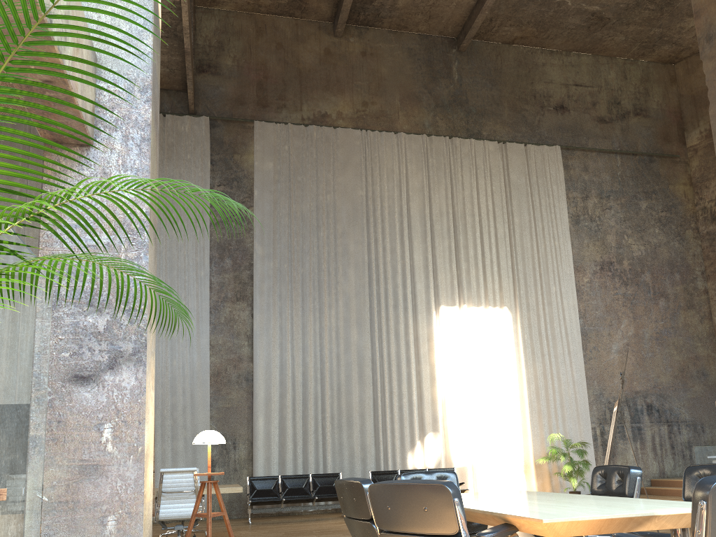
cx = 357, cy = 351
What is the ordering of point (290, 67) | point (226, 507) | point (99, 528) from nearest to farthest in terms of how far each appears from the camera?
point (99, 528) → point (226, 507) → point (290, 67)

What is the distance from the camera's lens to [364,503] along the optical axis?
4004 mm

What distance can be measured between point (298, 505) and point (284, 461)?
939 millimetres

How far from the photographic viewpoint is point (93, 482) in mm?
4021

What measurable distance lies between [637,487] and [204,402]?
31.1ft

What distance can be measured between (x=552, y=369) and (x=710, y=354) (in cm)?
464

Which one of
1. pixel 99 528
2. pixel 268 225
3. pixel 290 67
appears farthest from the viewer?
pixel 290 67

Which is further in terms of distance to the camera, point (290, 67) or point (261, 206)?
point (290, 67)

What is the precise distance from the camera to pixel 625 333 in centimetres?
1517

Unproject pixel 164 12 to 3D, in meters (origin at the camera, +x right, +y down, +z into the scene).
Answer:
(-3.58, -6.29, 11.39)

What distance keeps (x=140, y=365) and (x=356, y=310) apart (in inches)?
374

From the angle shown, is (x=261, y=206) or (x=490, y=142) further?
(x=490, y=142)

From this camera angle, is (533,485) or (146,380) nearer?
(146,380)

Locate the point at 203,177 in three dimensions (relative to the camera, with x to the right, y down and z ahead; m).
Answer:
(-3.37, -3.79, 13.36)

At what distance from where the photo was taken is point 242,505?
12.4 meters

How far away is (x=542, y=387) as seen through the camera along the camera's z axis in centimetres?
1421

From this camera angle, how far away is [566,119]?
16.0m

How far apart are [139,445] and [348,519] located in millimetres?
1520

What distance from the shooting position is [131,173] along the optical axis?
4.45 metres

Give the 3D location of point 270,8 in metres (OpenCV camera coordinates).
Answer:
(-2.04, -8.04, 14.39)

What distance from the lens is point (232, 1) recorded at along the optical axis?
14145 millimetres

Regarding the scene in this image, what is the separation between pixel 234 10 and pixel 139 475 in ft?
44.8

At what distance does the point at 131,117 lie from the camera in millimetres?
4534
